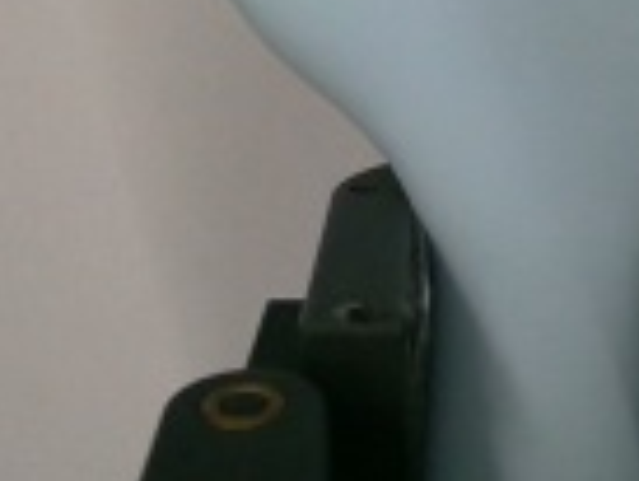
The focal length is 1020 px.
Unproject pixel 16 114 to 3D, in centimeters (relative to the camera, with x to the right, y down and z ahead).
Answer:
(-5.2, -2.2, 18.3)

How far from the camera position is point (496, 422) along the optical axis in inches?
3.14

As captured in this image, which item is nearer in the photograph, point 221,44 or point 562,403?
point 562,403

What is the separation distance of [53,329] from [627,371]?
0.117 metres

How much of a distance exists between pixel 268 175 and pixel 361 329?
0.103 metres

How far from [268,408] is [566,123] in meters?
0.029

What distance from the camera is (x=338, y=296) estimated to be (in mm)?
77

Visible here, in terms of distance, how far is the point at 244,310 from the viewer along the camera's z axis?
0.170 m

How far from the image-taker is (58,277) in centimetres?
17.6

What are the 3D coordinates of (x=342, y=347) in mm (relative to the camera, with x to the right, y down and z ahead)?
(2, 8, 73)

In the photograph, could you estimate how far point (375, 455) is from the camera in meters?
0.075

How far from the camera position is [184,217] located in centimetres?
17.4

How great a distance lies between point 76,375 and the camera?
172 millimetres

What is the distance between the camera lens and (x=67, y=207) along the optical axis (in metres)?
0.178

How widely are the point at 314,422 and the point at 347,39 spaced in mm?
27

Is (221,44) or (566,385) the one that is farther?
(221,44)

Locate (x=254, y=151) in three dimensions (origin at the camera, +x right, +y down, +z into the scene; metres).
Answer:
(-0.011, -0.015, 0.175)

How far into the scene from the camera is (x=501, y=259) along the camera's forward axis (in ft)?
0.248

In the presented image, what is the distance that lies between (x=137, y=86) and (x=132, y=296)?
37 millimetres
